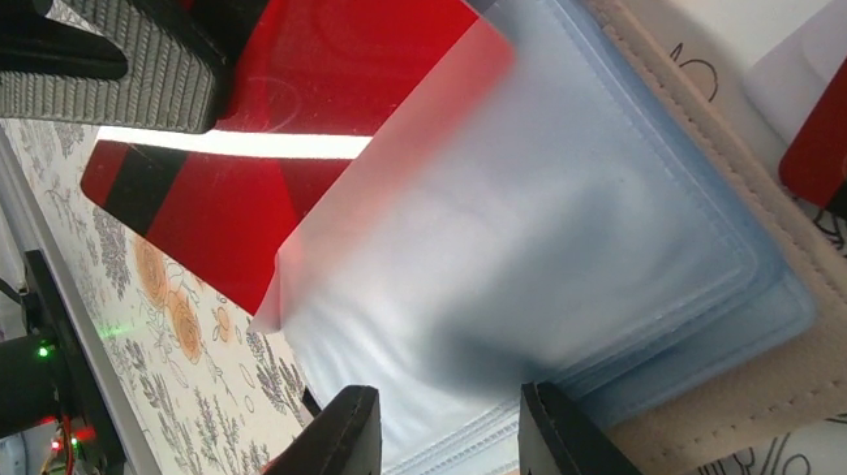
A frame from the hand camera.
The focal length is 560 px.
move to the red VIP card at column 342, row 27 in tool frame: Left by 1.9 cm, up by 6.0 cm, forward by 2.2 cm
